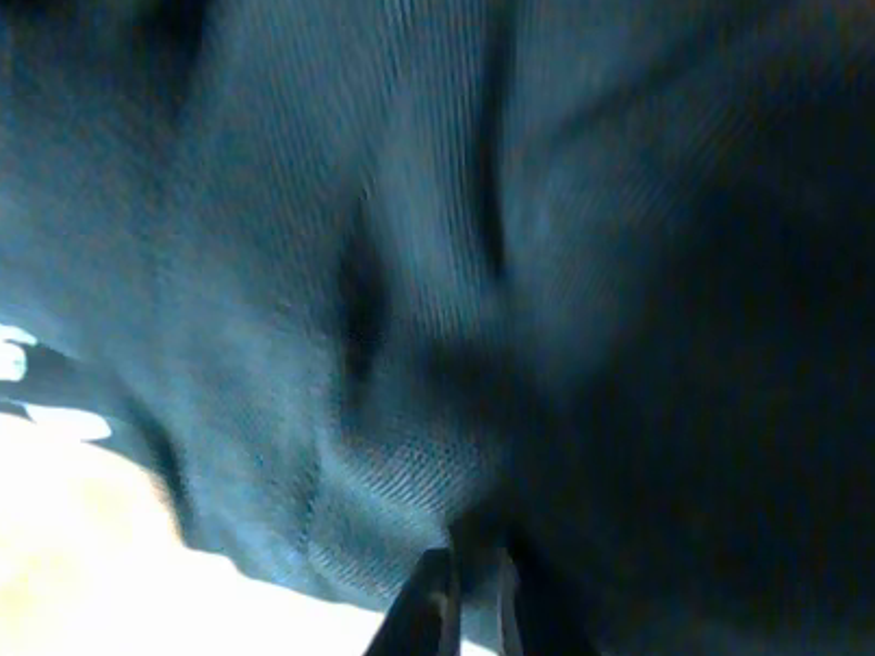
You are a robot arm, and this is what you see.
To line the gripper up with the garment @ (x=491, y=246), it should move 0.1 in to the right and 1.7 in up.
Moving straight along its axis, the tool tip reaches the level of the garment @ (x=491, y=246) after 0.9 in.
